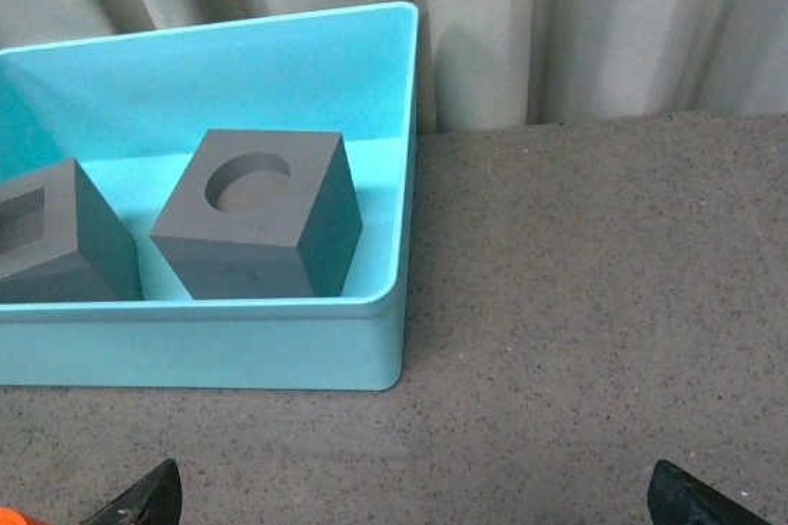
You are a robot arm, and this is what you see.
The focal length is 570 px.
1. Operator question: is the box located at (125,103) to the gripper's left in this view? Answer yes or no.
yes
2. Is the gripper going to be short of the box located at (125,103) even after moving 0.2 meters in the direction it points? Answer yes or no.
yes
